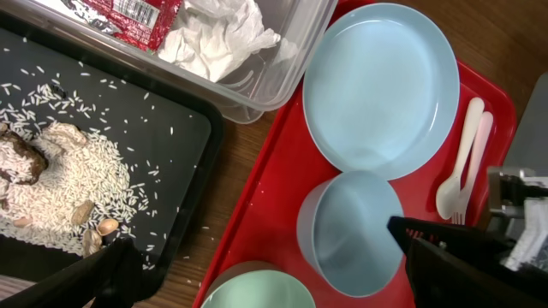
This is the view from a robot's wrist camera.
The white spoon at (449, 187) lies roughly 33 centimetres from the fingertips.
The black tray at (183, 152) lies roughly 20 centimetres from the fingertips.
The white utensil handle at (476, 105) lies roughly 37 centimetres from the fingertips.
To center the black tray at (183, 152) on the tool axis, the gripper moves 9 centimetres to the left and 5 centimetres down.
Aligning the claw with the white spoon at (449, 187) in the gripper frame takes 22 centimetres to the right and 12 centimetres down.
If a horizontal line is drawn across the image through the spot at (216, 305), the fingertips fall above it.
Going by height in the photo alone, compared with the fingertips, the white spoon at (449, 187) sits higher.
